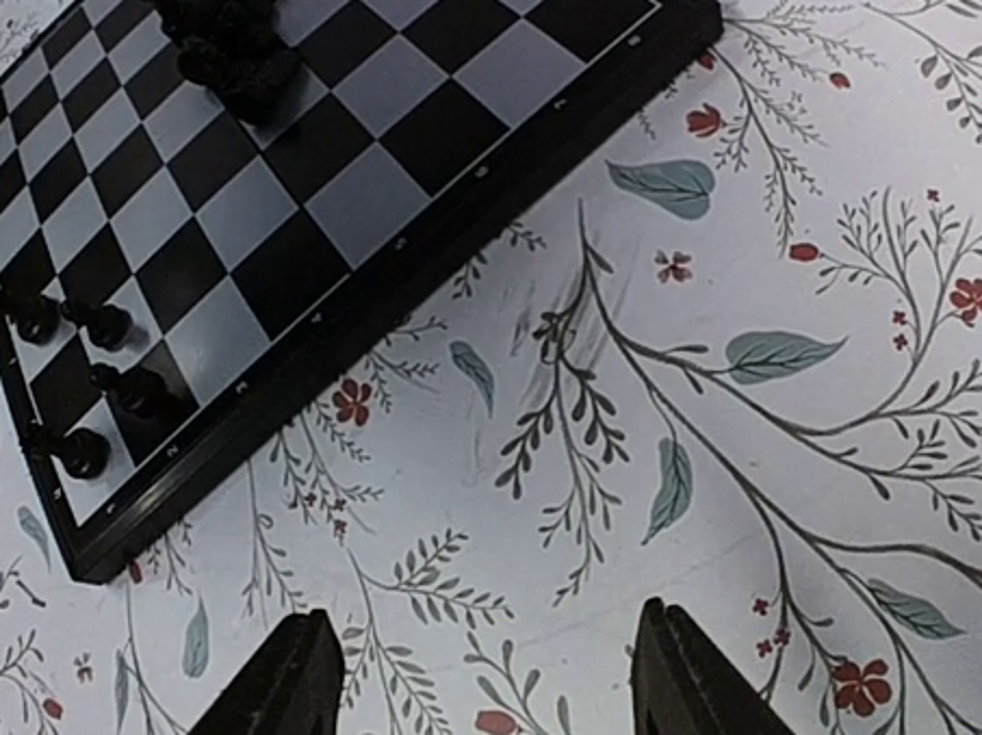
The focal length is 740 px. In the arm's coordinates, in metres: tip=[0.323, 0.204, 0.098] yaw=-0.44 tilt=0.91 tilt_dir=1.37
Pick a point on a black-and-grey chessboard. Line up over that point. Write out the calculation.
Black-and-grey chessboard: at (475, 33)
Spot straight below the gripper: (587, 614)
Gap right in the picture ≈ -0.020 m
Gap up in the picture ≈ 0.179 m
Picture right, in the arm's axes = (cos(yaw), sin(yaw)) = (cos(-0.44), sin(-0.44)) = (0.905, -0.426)
Picture up, in the arm's axes = (-sin(yaw), cos(yaw)) = (0.426, 0.905)
Move = gap right · picture right + gap up · picture up = -0.020 · (0.905, -0.426) + 0.179 · (0.426, 0.905) = (0.058, 0.171) m
New position = tip + move = (0.323, 0.204) + (0.058, 0.171) = (0.381, 0.375) m
Distance to move = √(0.058² + 0.171²) = 0.181 m
Lined up before the move (within 0.02 m)? 0.181 ≥ 0.02, so no
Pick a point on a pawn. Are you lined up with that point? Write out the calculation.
Pawn: at (105, 324)
Spot straight below the gripper: (587, 614)
Gap right in the picture ≈ -0.154 m
Gap up in the picture ≈ 0.090 m
Picture right, in the arm's axes = (cos(yaw), sin(yaw)) = (cos(-0.44), sin(-0.44)) = (0.905, -0.426)
Picture up, in the arm's axes = (-sin(yaw), cos(yaw)) = (0.426, 0.905)
Move = gap right · picture right + gap up · picture up = -0.154 · (0.905, -0.426) + 0.090 · (0.426, 0.905) = (-0.101, 0.147) m
New position = tip + move = (0.323, 0.204) + (-0.101, 0.147) = (0.222, 0.351) m
Distance to move = √((-0.101)² + 0.147²) = 0.178 m
Lined up (within 0.02 m)? 0.178 ≥ 0.02, so no
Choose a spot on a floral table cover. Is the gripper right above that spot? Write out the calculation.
Floral table cover: at (803, 374)
Spot straight below the gripper: (587, 614)
Gap right in the picture ≈ 0.062 m
Gap up in the picture ≈ 0.056 m
Picture right, in the arm's axes = (cos(yaw), sin(yaw)) = (cos(-0.44), sin(-0.44)) = (0.905, -0.426)
Picture up, in the arm's axes = (-sin(yaw), cos(yaw)) = (0.426, 0.905)
Move = gap right · picture right + gap up · picture up = 0.062 · (0.905, -0.426) + 0.056 · (0.426, 0.905) = (0.080, 0.024) m
New position = tip + move = (0.323, 0.204) + (0.080, 0.024) = (0.403, 0.228) m
Distance to move = √(0.080² + 0.024²) = 0.084 m
Lined up (within 0.02 m)? 0.084 ≥ 0.02, so no
